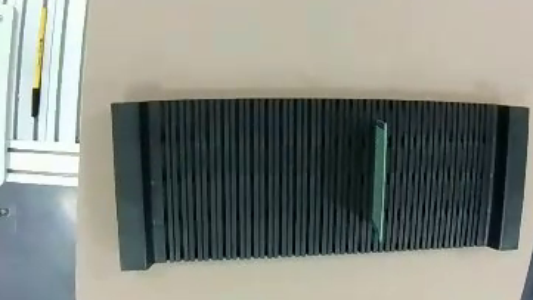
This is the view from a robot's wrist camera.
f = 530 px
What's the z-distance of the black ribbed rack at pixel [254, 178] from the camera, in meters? Close to 0.57 m.
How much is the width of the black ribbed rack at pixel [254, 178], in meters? I'd put it at 0.18 m.
